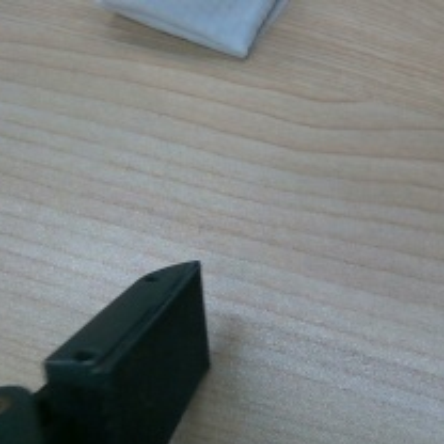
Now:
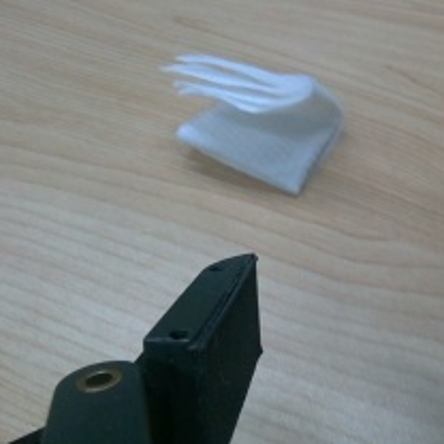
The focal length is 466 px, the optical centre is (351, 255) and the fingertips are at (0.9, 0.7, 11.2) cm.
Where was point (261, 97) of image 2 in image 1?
out of view
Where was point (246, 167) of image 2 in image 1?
[180, 26]
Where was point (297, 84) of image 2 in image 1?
out of view
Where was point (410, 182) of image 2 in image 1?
[383, 36]
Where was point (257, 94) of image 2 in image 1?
out of view
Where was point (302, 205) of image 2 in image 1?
[251, 70]
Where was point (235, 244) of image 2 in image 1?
[172, 119]
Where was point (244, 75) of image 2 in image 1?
out of view
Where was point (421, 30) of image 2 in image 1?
out of view
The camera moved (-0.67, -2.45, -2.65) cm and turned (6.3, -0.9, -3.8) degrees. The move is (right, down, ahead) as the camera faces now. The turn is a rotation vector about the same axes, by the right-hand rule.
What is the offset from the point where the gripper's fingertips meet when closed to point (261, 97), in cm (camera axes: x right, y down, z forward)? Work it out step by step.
In image 1: out of view, so can't triangulate
Depth ≈ 15.5 cm
Right of the camera = (x - centre x) * depth / focal length = (261 - 351) * 15.5 / 466 = -3.0 cm
Down from the camera = (y - centre y) * depth / focal length = (97 - 255) * 15.5 / 466 = -5.3 cm
From the fingertips = (right, down, depth) - fingertips = (-3.0, -5.3, 15.5) - (0.9, 0.7, 11.2) = (-3.9, -6.0, 4.3) cm
Between the fingers? no
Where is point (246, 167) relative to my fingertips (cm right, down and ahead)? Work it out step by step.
In image 1: (180, 26)
Lens distortion: small
With the camera's turn undone = (180, 26) rotated by (-6.3, 0.9, 3.8) degrees = (209, 78)
Shift in y = 78 - 167 = -89 px
Pixels from centre = 78 - 255 = -177 px
Depth = (focal length * move down - pixels from centre * move ahead) / shift = (466 * (-2.45) - (-177) * (-2.65)) / (-89) = (-1141.7 - 469.05) / (-89) = -1610.75 / (-89) = 18.1 cm
Right of the camera = (x - centre x) * depth / focal length = (246 - 351) * 18.1 / 466 = -4.1 cm
Down from the camera = (y - centre y) * depth / focal length = (167 - 255) * 18.1 / 466 = -3.4 cm
From the fingertips = (right, down, depth) - fingertips = (-4.1, -3.4, 18.1) - (0.9, 0.7, 11.2) = (-5.0, -4.1, 6.9) cm
Between the fingers? no
